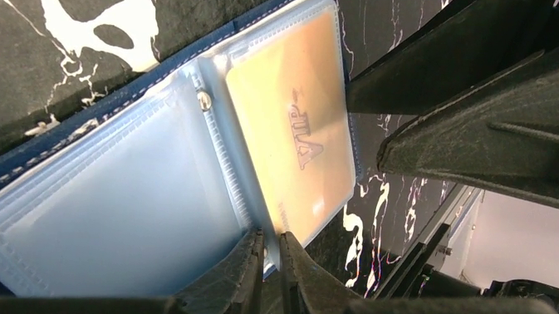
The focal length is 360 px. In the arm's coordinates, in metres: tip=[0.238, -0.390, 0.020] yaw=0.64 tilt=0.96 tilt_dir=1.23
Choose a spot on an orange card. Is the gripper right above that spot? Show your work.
Orange card: pixel (303, 134)
Going straight down, the gripper lands at: (269, 238)
Offset right in the picture ≈ 0.015 m
Offset up in the picture ≈ 0.042 m
Picture right, in the arm's axes = (cos(yaw), sin(yaw)) = (cos(0.64), sin(0.64)) = (0.802, 0.597)
Picture up, in the arm's axes = (-sin(yaw), cos(yaw)) = (-0.597, 0.802)
Move = offset right × picture right + offset up × picture up = 0.015 × (0.802, 0.597) + 0.042 × (-0.597, 0.802) = (-0.013, 0.043) m
Target = tip + move = (0.238, -0.390) + (-0.013, 0.043) = (0.225, -0.347) m
Length of the move = √((-0.013)² + 0.043²) = 0.045 m
Lined up (within 0.02 m)? 0.045 ≥ 0.02, so no
